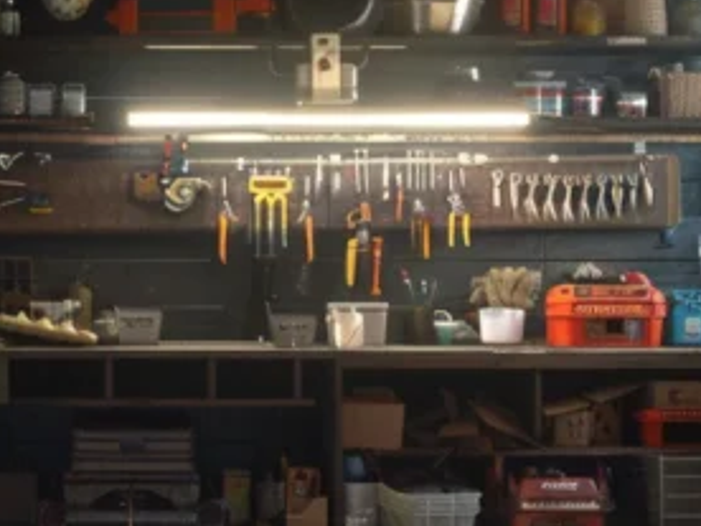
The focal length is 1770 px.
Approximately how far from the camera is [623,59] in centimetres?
873

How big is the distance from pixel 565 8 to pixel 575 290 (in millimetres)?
1357

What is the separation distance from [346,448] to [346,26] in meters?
1.90

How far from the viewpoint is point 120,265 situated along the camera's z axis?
27.7 ft

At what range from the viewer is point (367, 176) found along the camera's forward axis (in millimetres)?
8383

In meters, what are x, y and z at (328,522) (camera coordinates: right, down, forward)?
(-0.10, 1.10, 7.60)

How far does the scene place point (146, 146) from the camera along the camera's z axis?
8346mm

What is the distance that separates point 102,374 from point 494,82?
2340 mm

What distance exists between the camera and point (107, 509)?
750cm

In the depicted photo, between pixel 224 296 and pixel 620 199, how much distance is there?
188 cm

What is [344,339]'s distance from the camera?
782 centimetres

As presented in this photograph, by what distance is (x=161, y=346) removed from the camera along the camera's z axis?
25.3 feet

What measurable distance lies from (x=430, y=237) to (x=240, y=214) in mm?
896

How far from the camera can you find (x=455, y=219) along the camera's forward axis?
835 centimetres

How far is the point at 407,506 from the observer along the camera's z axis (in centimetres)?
755

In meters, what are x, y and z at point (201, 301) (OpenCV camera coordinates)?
(-0.71, 0.18, 8.49)

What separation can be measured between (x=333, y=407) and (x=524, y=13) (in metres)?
2.10

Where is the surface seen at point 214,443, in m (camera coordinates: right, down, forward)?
(-0.65, 0.86, 8.44)
